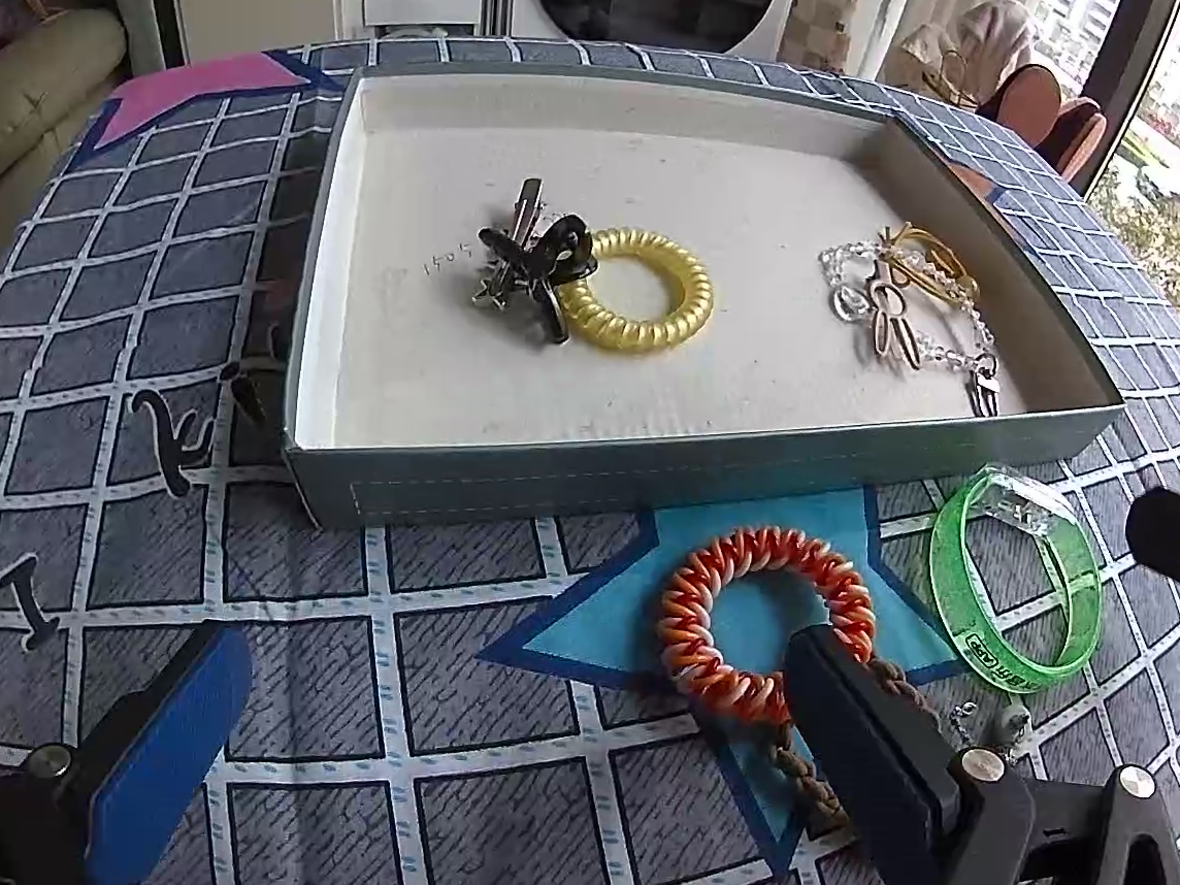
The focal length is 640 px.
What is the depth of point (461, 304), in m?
0.201
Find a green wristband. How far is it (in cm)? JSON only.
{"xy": [1024, 503], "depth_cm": 16.1}
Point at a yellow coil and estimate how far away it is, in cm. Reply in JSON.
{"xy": [589, 317], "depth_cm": 19.0}
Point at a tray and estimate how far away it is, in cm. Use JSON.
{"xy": [429, 405], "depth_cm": 17.8}
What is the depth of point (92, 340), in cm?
19.1
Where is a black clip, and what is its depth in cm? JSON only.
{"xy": [560, 257], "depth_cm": 18.8}
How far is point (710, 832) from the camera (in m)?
0.117
